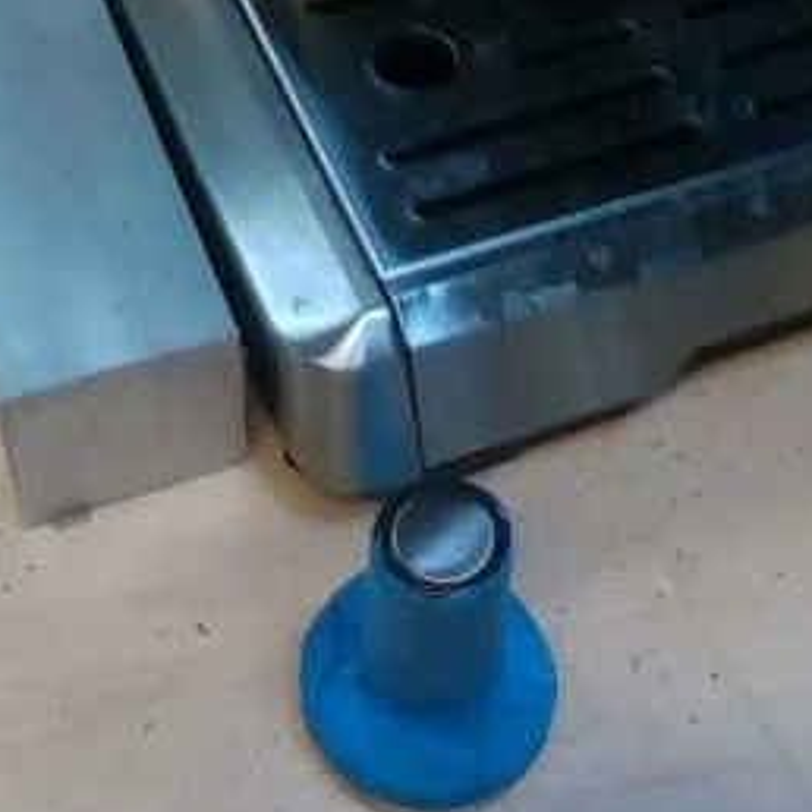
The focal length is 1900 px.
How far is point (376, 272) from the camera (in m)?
0.379
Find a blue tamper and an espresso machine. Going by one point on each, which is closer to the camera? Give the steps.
Blue tamper: at (426, 675), depth ≈ 34.4 cm
Espresso machine: at (728, 99), depth ≈ 40.4 cm
Depths: 34.4 < 40.4
Closer to the camera: blue tamper
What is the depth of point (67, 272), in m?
0.388
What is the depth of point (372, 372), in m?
0.374
